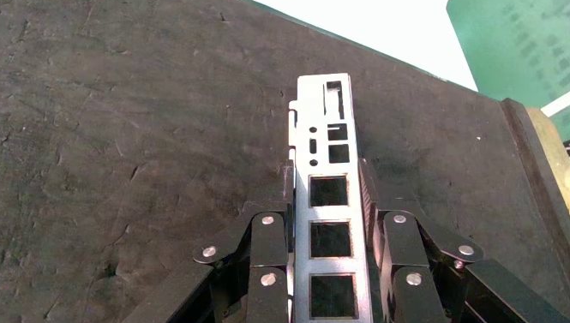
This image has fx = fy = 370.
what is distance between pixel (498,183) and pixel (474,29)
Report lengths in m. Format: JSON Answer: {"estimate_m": 2.375}
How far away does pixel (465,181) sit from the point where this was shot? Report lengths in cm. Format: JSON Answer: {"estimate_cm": 23.5}
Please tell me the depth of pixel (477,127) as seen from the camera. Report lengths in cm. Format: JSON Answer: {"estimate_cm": 27.3}
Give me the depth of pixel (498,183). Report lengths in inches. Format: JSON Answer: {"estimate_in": 9.8}
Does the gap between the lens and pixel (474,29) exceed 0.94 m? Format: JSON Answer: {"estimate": true}
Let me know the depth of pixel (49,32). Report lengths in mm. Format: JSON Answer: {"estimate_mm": 161}
